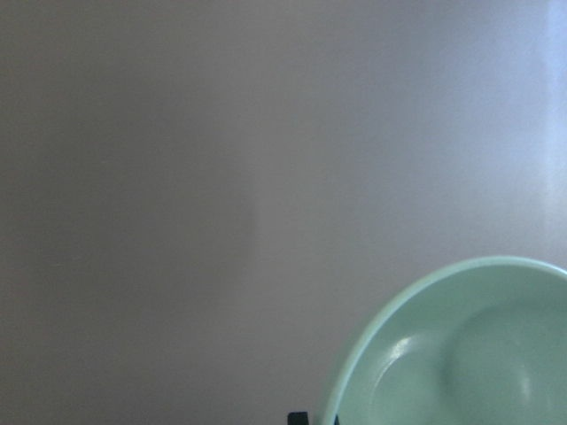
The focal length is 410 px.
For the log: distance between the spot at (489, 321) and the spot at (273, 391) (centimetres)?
About 15.5 centimeters, straight-line.
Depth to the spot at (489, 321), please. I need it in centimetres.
I'd estimate 19.9 centimeters.
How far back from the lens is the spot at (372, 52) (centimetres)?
The depth is 32.4 centimeters.
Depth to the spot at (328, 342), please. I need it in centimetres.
30.4 centimeters, roughly.
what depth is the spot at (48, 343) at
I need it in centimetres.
Roughly 23.0 centimeters.
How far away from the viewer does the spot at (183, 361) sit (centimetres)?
Depth: 26.1 centimeters.
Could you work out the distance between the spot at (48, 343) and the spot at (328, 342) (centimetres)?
Just about 18.2 centimeters.
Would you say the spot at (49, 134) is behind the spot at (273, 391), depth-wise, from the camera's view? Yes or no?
No
